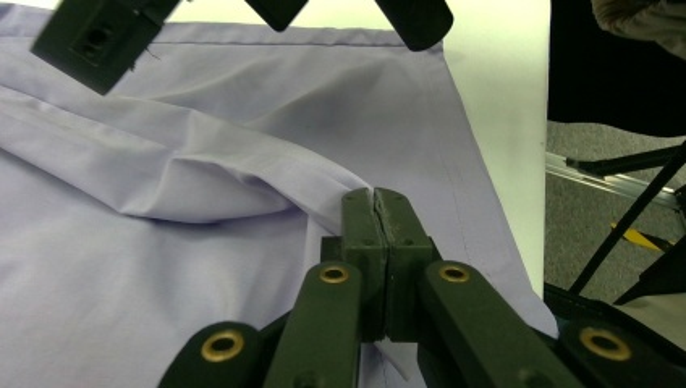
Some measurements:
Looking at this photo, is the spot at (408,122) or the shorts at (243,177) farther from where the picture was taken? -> The spot at (408,122) is further.
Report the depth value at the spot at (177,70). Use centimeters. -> Around 21.7 cm.
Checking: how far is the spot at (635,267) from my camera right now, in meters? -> About 1.007 m.
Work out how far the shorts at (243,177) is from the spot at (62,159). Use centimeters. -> That's roughly 9.2 cm.
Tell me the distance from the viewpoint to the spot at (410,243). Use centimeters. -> It's 8.4 cm away.
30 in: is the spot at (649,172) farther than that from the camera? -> Yes
